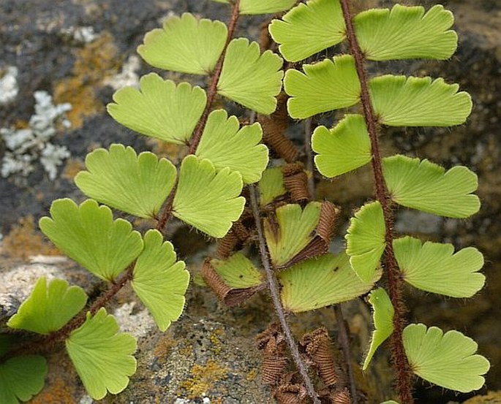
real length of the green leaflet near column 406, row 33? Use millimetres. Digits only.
16

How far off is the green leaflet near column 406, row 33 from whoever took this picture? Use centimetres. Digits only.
15.8

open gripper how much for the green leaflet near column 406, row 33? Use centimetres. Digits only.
0.8

